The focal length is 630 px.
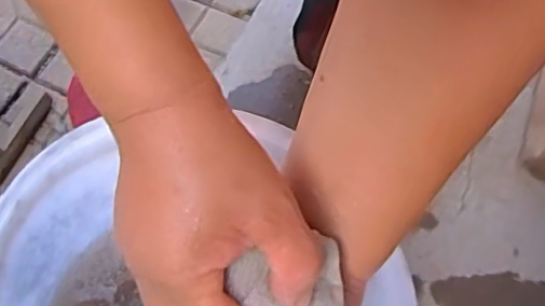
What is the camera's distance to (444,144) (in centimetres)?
32.0

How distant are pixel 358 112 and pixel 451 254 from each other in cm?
23.7

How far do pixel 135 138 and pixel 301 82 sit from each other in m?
0.47

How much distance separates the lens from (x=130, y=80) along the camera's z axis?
0.29 meters

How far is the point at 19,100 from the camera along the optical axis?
2.685 ft

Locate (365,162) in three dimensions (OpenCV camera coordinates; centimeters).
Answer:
(4.3, 0.4, 32.9)

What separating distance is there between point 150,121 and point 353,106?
0.333ft

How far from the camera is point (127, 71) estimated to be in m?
0.29

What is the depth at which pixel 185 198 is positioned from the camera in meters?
0.28

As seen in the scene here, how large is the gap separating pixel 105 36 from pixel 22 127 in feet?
1.78

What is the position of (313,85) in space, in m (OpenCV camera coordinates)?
(0.019, -0.036, 0.347)

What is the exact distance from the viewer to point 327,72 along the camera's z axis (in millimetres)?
336

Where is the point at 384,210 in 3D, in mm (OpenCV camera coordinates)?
(53, 29, 336)

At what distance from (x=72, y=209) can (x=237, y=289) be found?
20.4 cm

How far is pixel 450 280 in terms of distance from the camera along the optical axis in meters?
0.51

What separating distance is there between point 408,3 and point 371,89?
0.140ft

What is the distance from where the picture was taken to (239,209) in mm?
286

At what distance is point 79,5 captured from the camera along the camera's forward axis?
28.0 cm

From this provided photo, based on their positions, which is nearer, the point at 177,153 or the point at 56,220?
the point at 177,153
